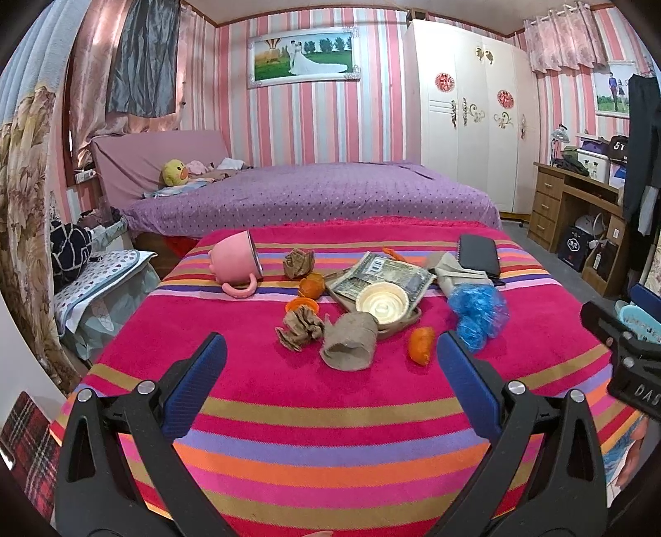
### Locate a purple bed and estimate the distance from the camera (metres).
x=314, y=194, 1.12 metres

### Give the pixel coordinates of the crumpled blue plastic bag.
x=475, y=312

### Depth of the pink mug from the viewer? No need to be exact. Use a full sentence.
The depth at the pink mug is 0.35 metres.

